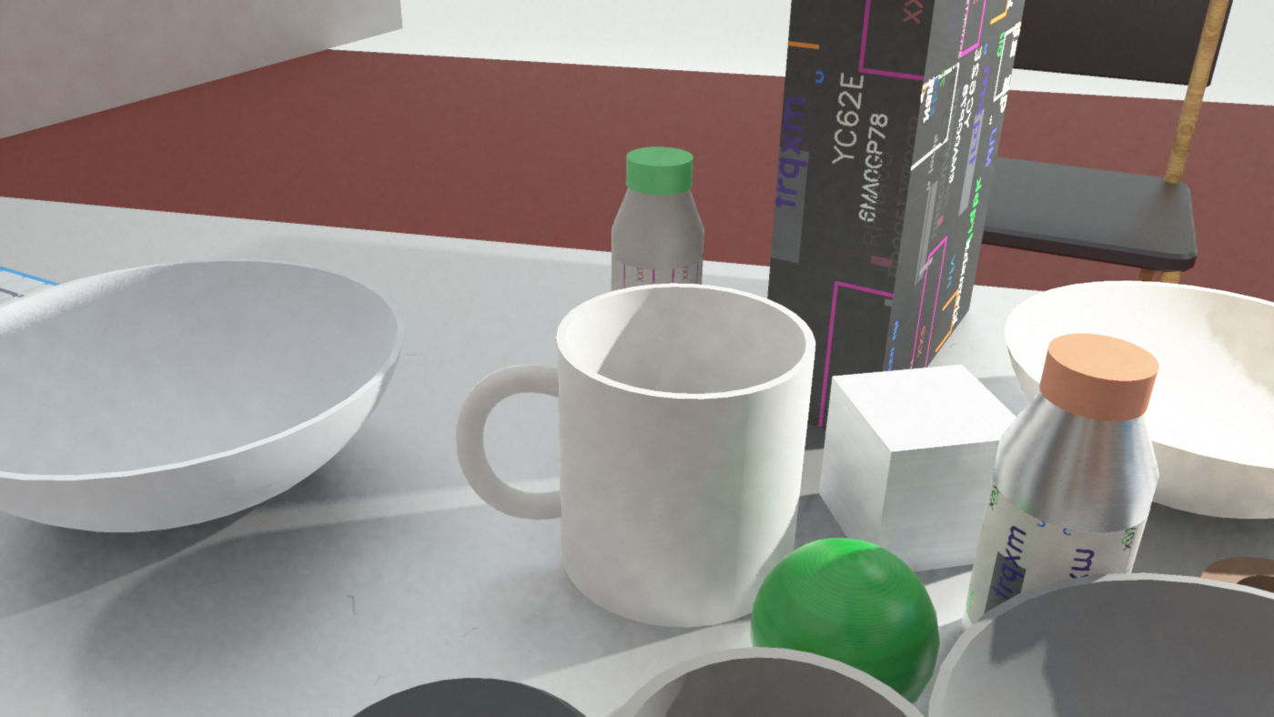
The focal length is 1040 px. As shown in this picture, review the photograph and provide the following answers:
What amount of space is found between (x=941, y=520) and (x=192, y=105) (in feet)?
13.938

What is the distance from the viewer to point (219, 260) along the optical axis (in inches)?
19.70

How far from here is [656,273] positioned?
470 mm

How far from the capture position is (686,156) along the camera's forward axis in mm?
468

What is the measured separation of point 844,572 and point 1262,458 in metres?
0.265

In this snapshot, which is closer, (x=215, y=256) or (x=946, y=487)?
(x=946, y=487)

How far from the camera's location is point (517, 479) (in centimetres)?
43.9

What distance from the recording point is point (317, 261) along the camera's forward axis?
64.7 centimetres

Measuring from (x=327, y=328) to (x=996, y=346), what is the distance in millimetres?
346

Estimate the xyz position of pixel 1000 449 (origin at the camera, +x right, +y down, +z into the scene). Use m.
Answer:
(0.112, 0.028, 0.319)

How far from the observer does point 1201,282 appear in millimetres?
2638

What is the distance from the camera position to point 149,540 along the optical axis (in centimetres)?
39.9

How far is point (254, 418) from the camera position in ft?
1.548

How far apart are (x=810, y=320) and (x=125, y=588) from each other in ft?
0.958

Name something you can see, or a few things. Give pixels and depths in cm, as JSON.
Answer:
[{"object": "mug", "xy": [664, 462], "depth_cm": 33.0}, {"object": "cube", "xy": [912, 461], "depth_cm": 36.4}]

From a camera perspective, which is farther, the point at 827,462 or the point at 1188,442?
the point at 1188,442

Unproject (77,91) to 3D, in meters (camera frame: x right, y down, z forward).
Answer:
(-2.071, -0.989, 3.848)

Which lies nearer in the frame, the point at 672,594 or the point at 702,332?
the point at 672,594
